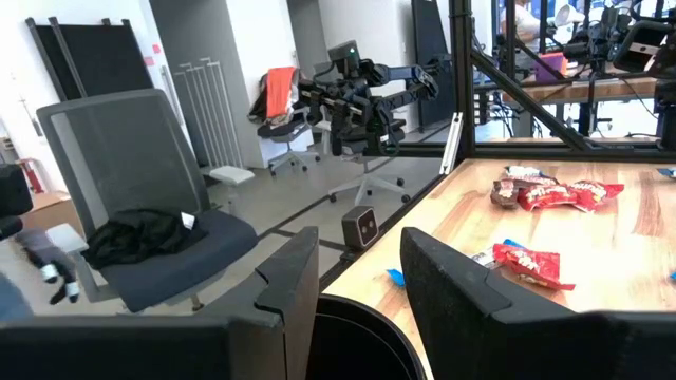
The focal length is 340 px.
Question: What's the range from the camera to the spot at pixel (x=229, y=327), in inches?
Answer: ~1.4 inches.

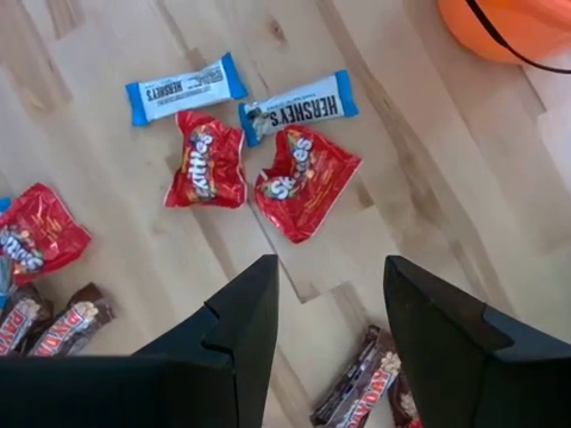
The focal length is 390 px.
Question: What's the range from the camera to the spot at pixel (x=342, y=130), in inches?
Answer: ~11.7 inches.

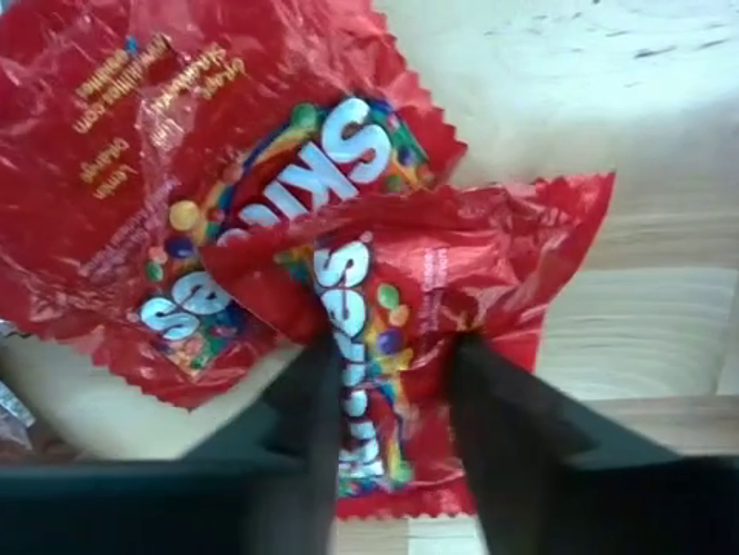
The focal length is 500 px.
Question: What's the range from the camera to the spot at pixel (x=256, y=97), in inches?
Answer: ~3.0 inches.

